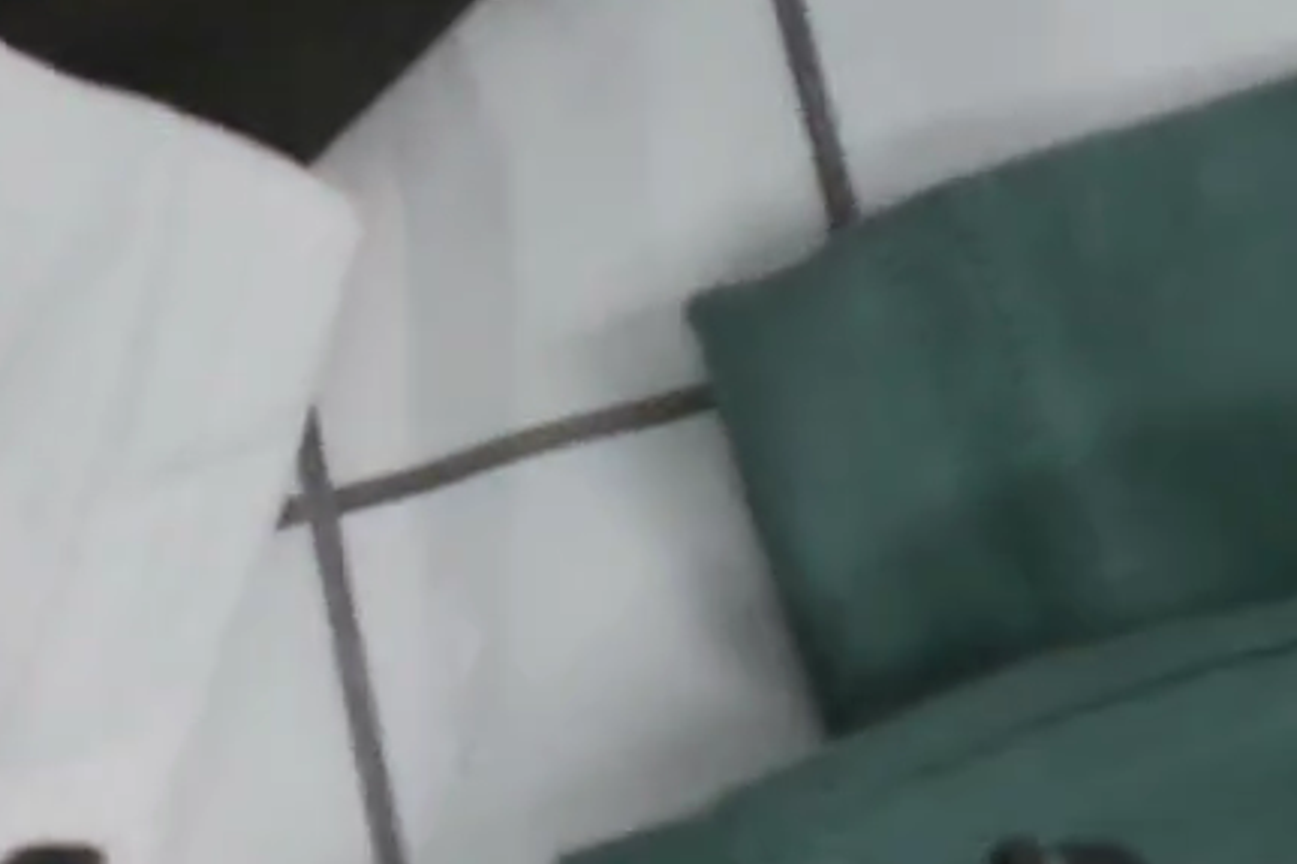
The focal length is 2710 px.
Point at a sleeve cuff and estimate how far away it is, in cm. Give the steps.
Position in the image: (940, 450)
Opposite edges: (827, 255), (968, 678)
Size in the image = sqrt((968 - 827)^2 + (678 - 255)^2) = 446 px
Real size ≈ 3.4 cm
Depth = focal length * real size / size in the image = 2710 * 3.4 / 446 = 20.7 cm
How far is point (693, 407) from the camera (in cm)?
21.3
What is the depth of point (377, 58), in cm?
21.0
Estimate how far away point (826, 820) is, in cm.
20.1
